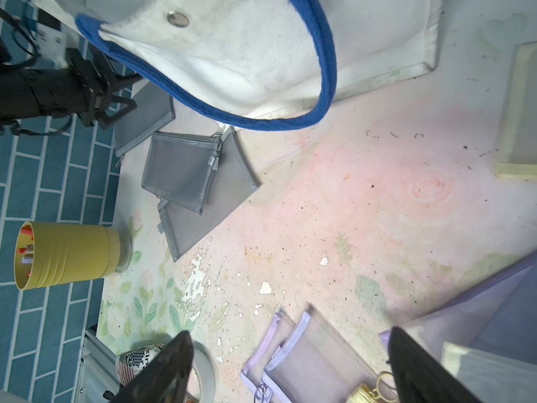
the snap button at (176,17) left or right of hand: left
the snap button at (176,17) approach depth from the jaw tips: 0.110 metres
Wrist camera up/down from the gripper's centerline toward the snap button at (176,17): up
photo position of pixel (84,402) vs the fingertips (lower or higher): lower
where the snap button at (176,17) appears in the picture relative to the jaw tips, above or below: above
